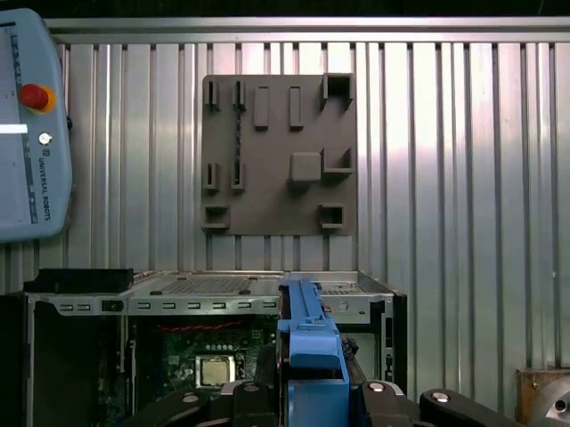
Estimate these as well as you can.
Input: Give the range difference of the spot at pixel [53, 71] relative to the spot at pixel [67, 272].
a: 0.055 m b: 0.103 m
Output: b
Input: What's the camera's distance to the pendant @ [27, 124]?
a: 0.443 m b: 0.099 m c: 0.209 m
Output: a
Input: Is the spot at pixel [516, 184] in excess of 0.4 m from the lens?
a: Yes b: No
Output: a
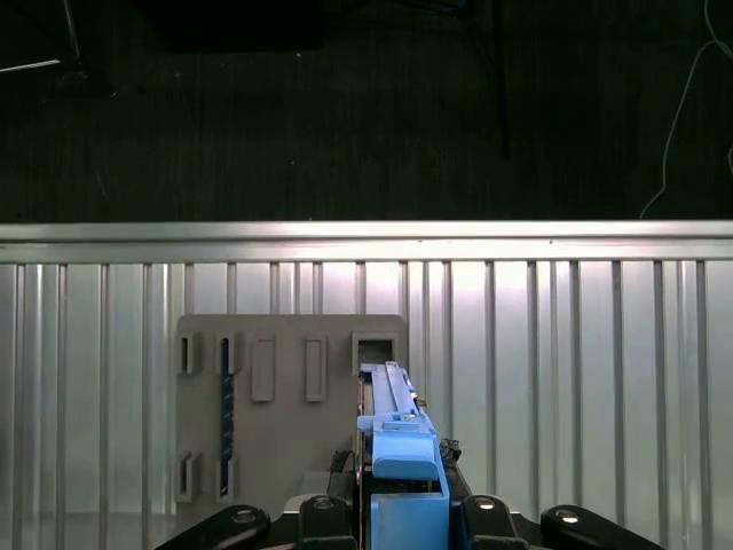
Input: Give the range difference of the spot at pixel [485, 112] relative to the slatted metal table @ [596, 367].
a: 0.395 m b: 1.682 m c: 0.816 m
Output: c
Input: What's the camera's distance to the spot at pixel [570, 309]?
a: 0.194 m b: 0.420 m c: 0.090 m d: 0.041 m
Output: b
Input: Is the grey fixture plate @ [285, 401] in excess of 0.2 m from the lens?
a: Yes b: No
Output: a
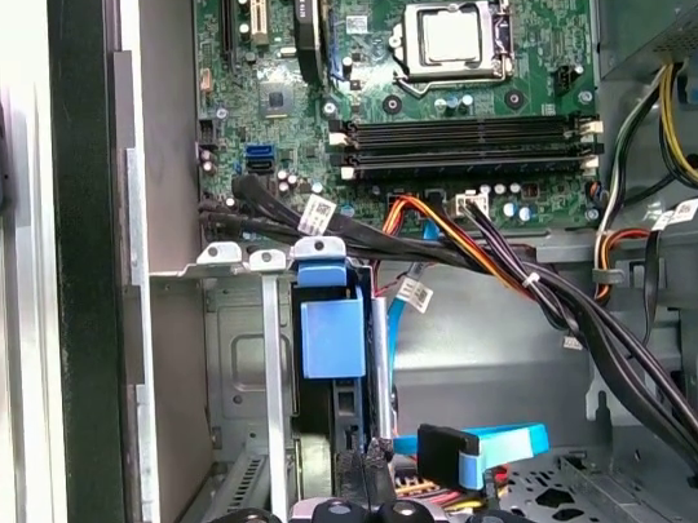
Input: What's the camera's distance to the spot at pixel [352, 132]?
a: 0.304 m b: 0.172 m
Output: a
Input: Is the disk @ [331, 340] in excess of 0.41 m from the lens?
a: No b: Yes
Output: a
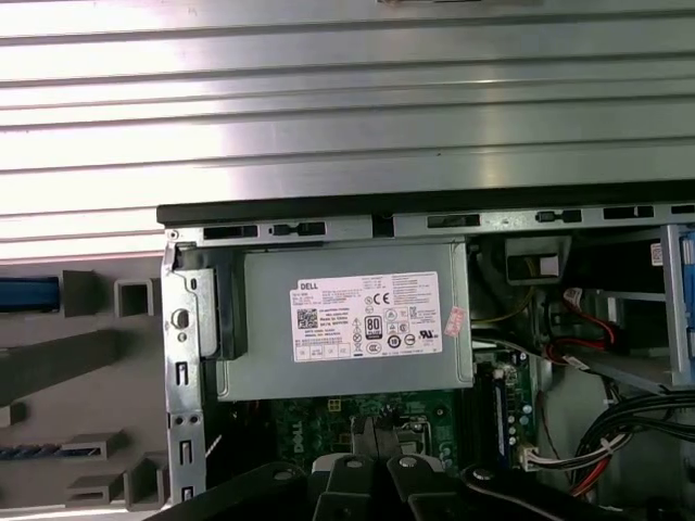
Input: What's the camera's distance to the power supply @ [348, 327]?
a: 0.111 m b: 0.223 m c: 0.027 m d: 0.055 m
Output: b
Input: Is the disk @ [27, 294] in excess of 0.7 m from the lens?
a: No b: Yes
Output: a
